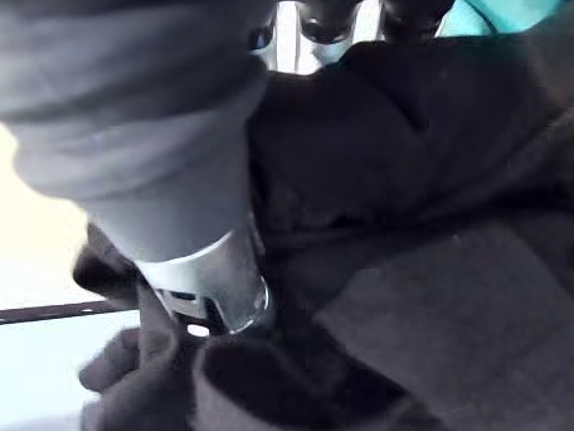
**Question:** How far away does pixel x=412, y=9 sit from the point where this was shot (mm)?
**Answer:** 76mm

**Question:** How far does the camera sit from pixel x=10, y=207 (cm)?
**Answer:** 20.9cm

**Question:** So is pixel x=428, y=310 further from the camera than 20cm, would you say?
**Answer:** No

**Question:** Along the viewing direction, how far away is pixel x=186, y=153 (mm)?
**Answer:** 49mm

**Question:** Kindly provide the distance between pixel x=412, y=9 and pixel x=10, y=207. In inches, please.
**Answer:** 9.1in

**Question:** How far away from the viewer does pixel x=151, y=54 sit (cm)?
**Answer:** 4.1cm

